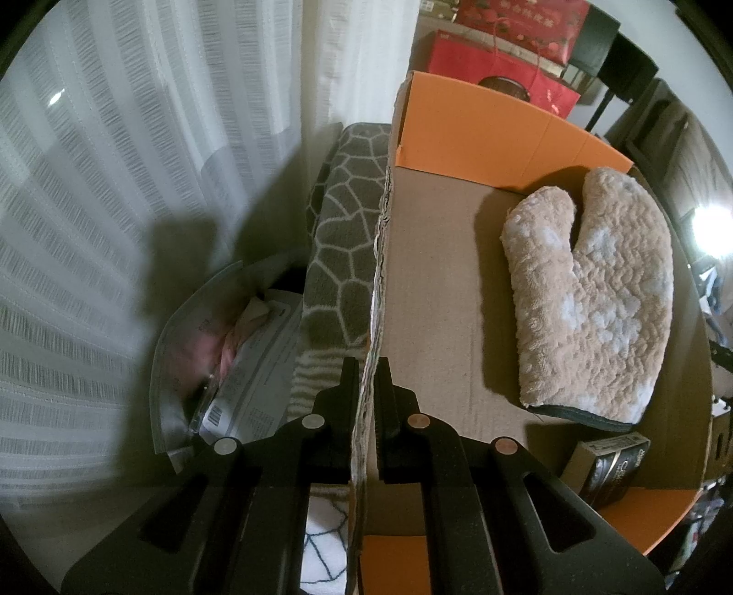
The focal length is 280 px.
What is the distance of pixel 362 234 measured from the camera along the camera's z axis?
0.20 m

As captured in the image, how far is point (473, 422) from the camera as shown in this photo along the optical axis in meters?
0.15

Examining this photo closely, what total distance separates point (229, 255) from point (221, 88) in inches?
8.86

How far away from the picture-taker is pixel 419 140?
20.1cm

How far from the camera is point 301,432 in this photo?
73mm

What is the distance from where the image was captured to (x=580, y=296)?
6.36 inches

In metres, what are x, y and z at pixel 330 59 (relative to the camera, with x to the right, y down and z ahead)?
(-0.031, -0.216, 0.187)

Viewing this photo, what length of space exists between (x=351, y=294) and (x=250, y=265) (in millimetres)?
292

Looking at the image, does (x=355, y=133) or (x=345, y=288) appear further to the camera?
(x=355, y=133)

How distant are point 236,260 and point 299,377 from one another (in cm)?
27.7

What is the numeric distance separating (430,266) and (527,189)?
0.14 m

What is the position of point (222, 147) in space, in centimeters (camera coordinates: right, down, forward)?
(-15.1, -15.9, 24.2)

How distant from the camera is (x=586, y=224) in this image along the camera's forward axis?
0.17 metres

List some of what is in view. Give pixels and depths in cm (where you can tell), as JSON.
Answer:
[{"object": "small dark carton", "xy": [609, 467]}, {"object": "orange cardboard box", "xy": [486, 124], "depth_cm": 17.6}, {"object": "beige fluffy mitten", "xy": [591, 293], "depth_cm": 16.1}]

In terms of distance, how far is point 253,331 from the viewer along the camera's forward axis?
1.501ft

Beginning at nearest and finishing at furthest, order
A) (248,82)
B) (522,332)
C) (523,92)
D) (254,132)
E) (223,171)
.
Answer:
1. (522,332)
2. (248,82)
3. (254,132)
4. (223,171)
5. (523,92)

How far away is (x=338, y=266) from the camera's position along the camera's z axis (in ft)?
0.62
